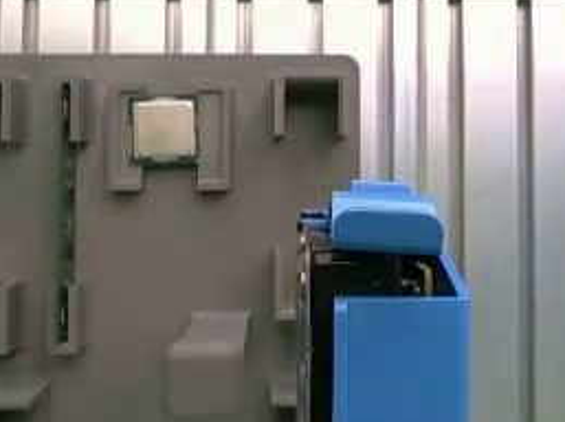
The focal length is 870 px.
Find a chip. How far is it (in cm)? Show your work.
Location: (163, 130)
Opposite edges: (164, 97), (164, 163)
Apparent size = 163 - 97 = 66 px
Actual size: about 3.5 cm
Depth = focal length * actual size / apparent size = 870 * 3.5 / 66 = 46.1 cm
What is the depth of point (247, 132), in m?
0.476
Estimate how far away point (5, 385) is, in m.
0.460
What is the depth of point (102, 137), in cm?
47.1
